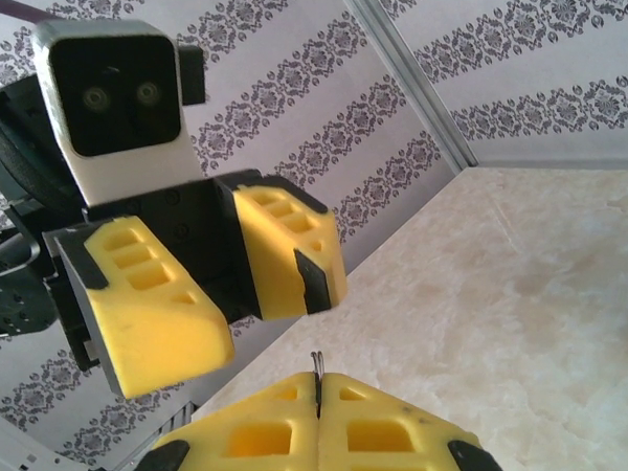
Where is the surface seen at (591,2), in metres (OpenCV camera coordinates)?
(0.301, -0.252, 0.441)

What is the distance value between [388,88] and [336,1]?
181mm

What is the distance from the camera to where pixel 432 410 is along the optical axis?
411 millimetres

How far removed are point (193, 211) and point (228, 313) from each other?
0.163 feet

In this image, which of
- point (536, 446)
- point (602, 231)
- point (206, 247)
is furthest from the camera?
point (602, 231)

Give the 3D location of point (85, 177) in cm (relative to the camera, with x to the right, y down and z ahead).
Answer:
(-8.7, -2.2, 15.7)

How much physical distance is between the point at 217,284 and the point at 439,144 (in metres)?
0.749

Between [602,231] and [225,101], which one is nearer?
[602,231]

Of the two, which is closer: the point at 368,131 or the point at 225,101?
the point at 225,101

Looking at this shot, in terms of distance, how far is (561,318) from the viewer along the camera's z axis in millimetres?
398

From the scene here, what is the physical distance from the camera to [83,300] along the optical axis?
0.384 feet

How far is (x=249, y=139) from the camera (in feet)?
2.439

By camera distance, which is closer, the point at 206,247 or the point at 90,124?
the point at 90,124

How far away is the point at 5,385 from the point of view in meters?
0.697

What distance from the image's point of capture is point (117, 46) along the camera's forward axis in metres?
0.143

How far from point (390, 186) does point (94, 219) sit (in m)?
0.722

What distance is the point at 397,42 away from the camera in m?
0.757

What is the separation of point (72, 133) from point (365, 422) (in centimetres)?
14.1

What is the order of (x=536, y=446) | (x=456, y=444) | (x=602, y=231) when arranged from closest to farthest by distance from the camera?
(x=456, y=444) < (x=536, y=446) < (x=602, y=231)

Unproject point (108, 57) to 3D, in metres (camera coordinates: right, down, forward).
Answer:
(-0.071, -0.062, 0.143)

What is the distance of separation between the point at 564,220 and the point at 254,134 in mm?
508

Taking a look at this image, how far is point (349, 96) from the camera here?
777 mm

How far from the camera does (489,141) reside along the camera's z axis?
2.481ft
